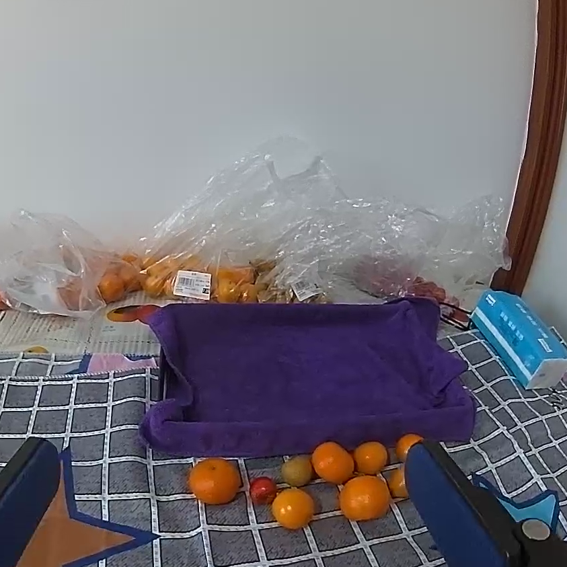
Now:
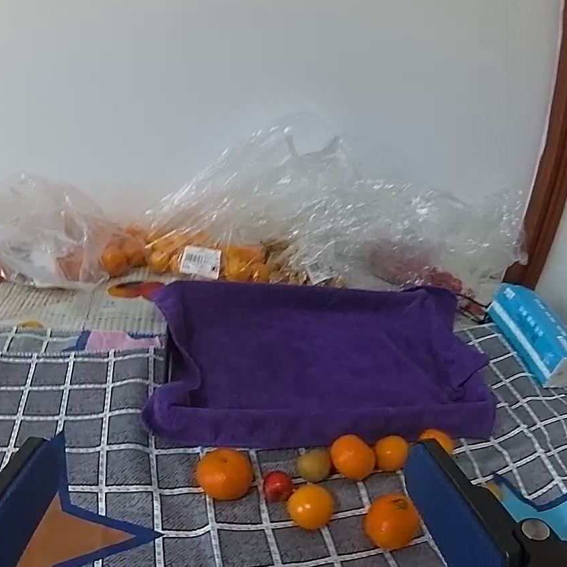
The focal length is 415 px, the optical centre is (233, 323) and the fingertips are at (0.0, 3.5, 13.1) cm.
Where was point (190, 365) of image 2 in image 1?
[183, 383]
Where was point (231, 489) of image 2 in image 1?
[219, 494]
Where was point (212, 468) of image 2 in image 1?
[202, 475]
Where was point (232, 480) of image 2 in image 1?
[221, 486]
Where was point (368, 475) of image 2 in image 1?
[348, 478]
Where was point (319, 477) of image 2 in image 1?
[302, 481]
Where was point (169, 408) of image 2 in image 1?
[163, 423]
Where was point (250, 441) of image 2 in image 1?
[239, 451]
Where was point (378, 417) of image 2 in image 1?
[360, 424]
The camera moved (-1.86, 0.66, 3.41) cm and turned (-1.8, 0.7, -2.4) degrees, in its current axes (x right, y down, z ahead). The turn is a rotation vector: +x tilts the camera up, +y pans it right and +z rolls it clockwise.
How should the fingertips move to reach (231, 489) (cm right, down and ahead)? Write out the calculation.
In image 1: (219, 494)
Lens distortion: small
Without the rotation = (219, 494) rotated by (1.8, -0.7, 2.4) degrees = (207, 478)
Parallax in x = 207 − 231 = -24 px
Pixels from centre = 207 − 233 = -26 px
Depth = (focal length × move right − pixels from centre × move ahead) / parallax = (415 × (-1.86) − (-26) × 3.41) / (-24) = (-771.9 − (-88.66)) / (-24) = -683.24 / (-24) = 28.5 cm
Right of the camera ≈ -0.2 cm
Down from the camera ≈ 12.1 cm
From the fingertips = (right, down, depth) − fingertips = (-0.2, 12.1, 28.5) − (0.0, 3.5, 13.1) = (-0.2, 8.6, 15.4) cm
Between the fingers? no
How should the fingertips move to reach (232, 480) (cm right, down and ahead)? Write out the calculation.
In image 1: (221, 486)
Lens distortion: too large to triangulate
Depth ≈ 28.4 cm
Right of the camera ≈ 0.0 cm
Down from the camera ≈ 11.3 cm
From the fingertips = (right, down, depth) − fingertips = (0.0, 11.3, 28.4) − (0.0, 3.5, 13.1) = (0.0, 7.8, 15.3) cm
Between the fingers? no
